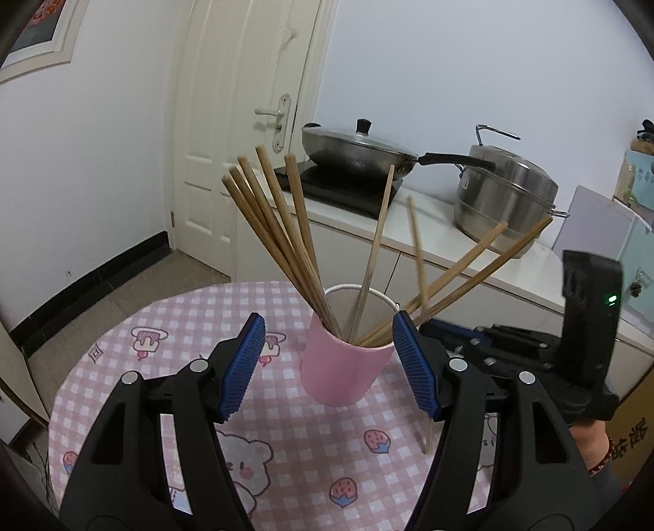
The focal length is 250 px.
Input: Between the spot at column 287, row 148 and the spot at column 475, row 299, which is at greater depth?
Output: the spot at column 287, row 148
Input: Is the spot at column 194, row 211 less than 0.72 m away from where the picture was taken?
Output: no
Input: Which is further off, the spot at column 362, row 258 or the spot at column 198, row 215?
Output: the spot at column 198, row 215
